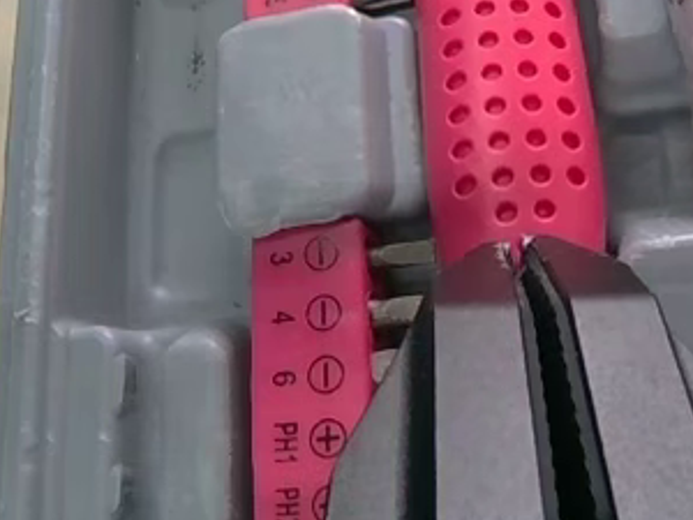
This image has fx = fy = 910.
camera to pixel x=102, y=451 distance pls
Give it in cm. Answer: 12.8 cm.
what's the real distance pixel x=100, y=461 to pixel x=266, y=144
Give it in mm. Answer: 48 mm.
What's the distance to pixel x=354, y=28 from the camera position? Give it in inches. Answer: 4.9 in.
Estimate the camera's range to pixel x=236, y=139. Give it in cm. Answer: 12.6 cm.
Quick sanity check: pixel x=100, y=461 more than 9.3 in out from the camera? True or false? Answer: False.
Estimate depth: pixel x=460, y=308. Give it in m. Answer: 0.079 m.
